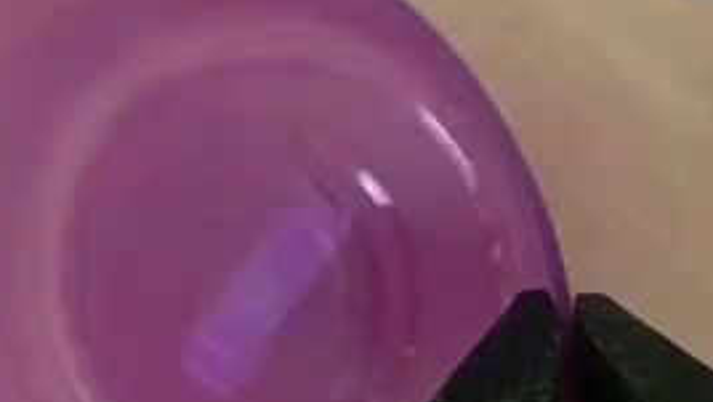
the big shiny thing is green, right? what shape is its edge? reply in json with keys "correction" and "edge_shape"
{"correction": "it's purple, not green", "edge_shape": "curved"}
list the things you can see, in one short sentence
there's a purple bowl, a pair of dark gripper fingers and a light tan surface.
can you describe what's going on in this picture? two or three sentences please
a shiny purple bowl fills most of the view, with a pale lilac streak showing in it. the dark gripper fingers are at its rim in the lower right. behind it is a light tan surface, and the picture is a bit blurry.
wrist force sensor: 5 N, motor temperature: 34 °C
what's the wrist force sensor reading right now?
the wrist force sensor reads 5 N.
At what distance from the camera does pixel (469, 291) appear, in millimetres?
Approx. 127 millimetres
